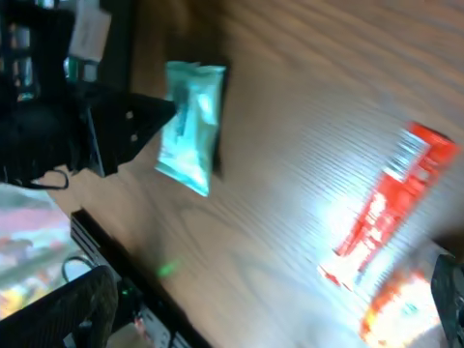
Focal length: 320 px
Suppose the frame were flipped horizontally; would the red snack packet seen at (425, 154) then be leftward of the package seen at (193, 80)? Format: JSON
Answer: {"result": "yes"}
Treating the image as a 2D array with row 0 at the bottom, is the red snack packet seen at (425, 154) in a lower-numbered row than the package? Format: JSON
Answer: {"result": "yes"}
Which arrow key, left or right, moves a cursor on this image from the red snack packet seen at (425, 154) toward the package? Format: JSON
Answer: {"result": "left"}
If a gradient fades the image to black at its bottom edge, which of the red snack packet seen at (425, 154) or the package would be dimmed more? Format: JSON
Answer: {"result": "the red snack packet"}
